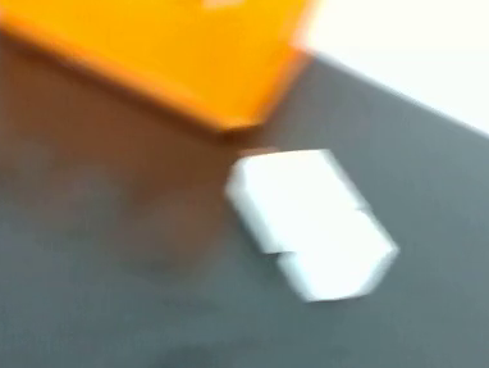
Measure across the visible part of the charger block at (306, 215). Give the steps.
True size ≈ 9.9 cm
Edge pixels: (261, 154), (364, 294)
Size in the image = √((364 − 261)² + (294 − 154)²) = 174 px
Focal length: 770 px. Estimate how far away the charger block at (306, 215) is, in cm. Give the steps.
Depth = focal length × true size ÷ size in the image = 770 × 9.9 ÷ 174 = 43.8 cm
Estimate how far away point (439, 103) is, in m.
0.606
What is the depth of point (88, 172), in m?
0.439
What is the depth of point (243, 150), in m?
0.494
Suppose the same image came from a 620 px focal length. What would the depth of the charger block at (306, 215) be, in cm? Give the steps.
Depth = focal length × true size ÷ size in the image = 620 × 9.9 ÷ 174 = 35.3 cm
